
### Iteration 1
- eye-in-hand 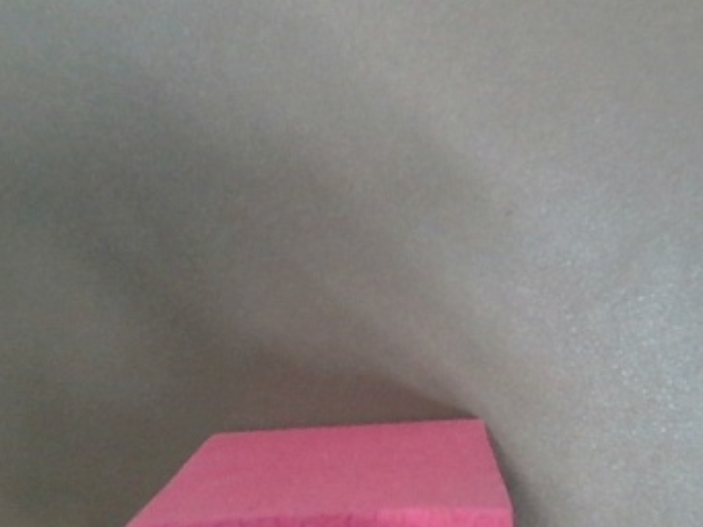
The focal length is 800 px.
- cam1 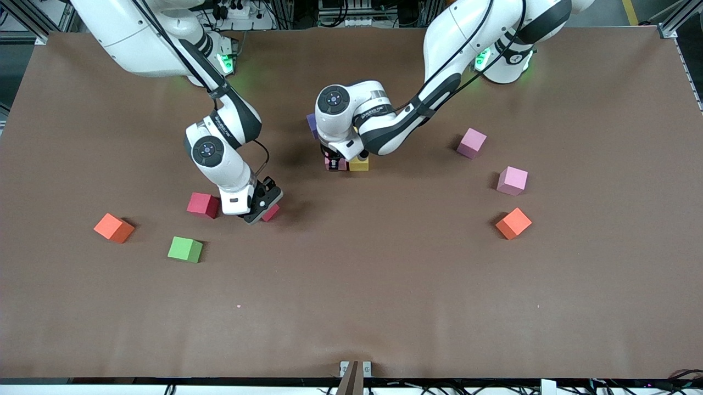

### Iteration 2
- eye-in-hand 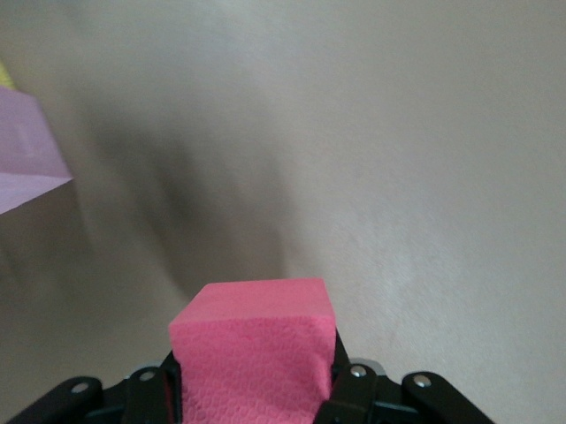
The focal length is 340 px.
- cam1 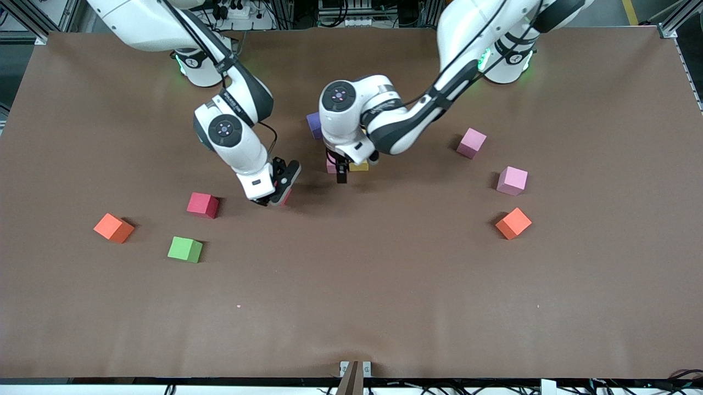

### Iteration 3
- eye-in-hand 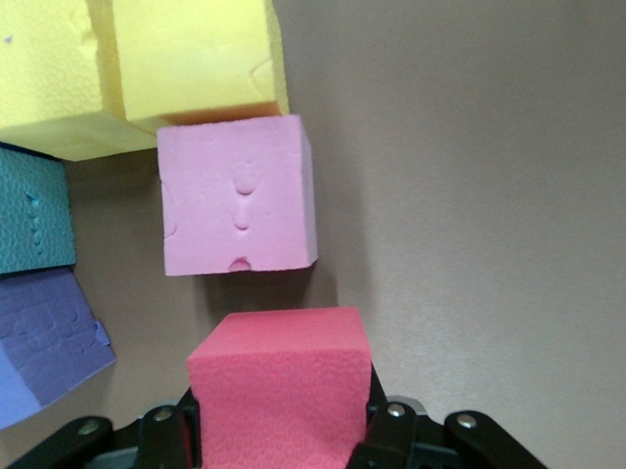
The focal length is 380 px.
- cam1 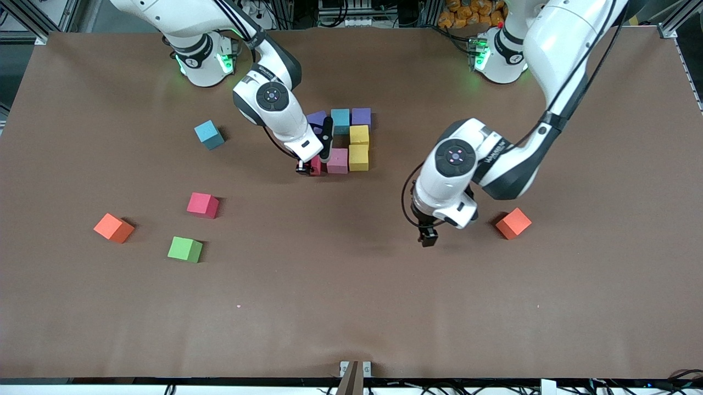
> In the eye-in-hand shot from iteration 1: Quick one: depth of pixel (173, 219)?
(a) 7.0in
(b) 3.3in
(a)
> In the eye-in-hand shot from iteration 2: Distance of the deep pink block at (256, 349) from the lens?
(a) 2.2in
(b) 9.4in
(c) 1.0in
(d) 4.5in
(d)
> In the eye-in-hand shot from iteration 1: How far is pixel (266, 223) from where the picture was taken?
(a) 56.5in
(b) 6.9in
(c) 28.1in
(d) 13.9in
(b)
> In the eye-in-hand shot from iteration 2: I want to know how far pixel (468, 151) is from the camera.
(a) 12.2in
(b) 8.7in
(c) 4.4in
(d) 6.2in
(b)
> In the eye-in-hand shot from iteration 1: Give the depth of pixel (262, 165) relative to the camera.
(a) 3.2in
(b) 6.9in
(b)
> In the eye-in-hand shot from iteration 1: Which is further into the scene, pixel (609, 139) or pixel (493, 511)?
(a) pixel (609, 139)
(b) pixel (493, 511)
(a)
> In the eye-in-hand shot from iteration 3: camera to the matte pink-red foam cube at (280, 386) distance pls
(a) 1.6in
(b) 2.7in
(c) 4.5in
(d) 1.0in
(c)
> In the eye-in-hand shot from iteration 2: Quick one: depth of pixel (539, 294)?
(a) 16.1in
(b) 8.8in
(b)
